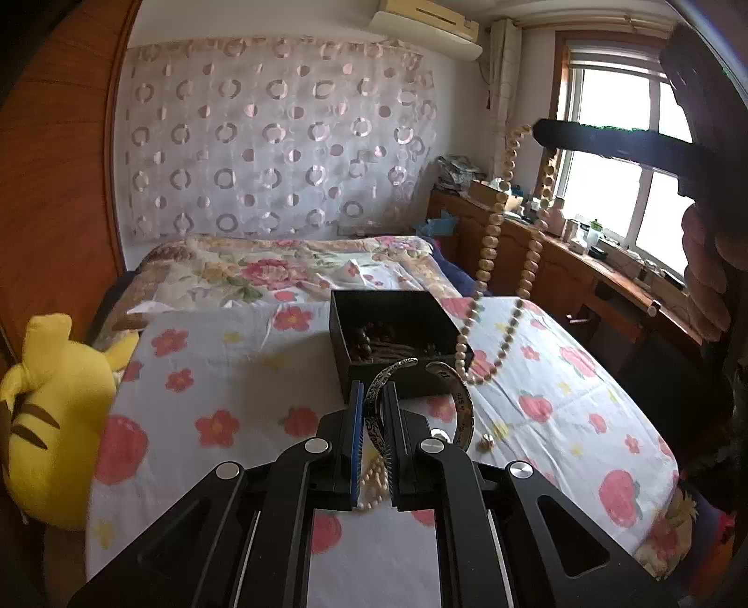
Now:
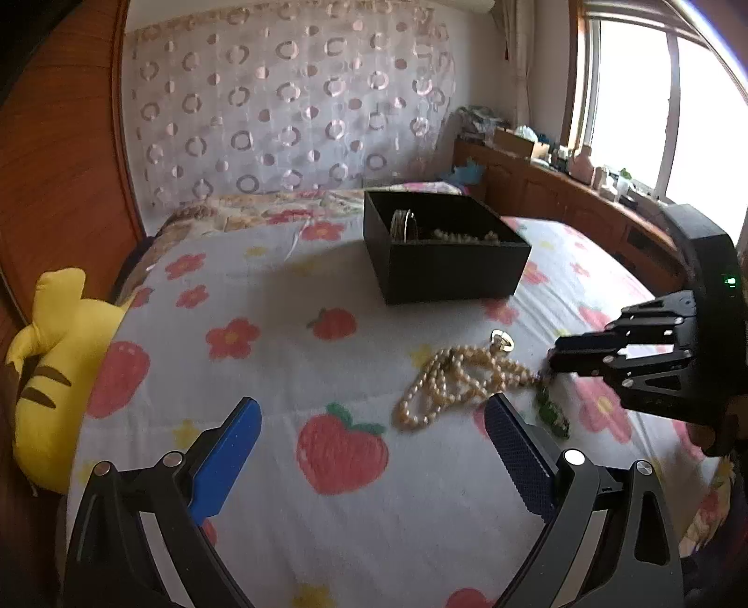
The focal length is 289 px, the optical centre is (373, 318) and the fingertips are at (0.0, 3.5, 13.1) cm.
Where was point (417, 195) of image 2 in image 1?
[378, 295]
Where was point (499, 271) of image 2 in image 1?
[439, 378]
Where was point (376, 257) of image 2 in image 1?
[338, 358]
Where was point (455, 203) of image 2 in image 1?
[413, 301]
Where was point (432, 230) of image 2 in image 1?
[389, 326]
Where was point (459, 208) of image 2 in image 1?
[416, 306]
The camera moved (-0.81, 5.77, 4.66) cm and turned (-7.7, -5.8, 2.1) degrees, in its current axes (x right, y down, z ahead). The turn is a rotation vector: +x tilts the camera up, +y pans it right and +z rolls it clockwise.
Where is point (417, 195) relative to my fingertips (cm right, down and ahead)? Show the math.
Match in image 1: (378, 295)
Lens distortion: too large to triangulate
Depth by eye ~ 29.4 cm
Right of the camera ~ 4.8 cm
Down from the camera ~ -13.5 cm
Offset = (right, down, depth) - fingertips = (4.8, -13.5, 29.4) - (0.0, 3.5, 13.1) = (4.8, -17.0, 16.3) cm
Between the fingers? no
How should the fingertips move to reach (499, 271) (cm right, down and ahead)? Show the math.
Match in image 1: (439, 378)
Lens distortion: too large to triangulate
Depth by eye ~ 22.7 cm
Right of the camera ~ 10.7 cm
Down from the camera ~ -4.0 cm
Offset = (right, down, depth) - fingertips = (10.7, -4.0, 22.7) - (0.0, 3.5, 13.1) = (10.7, -7.5, 9.6) cm
Between the fingers? no
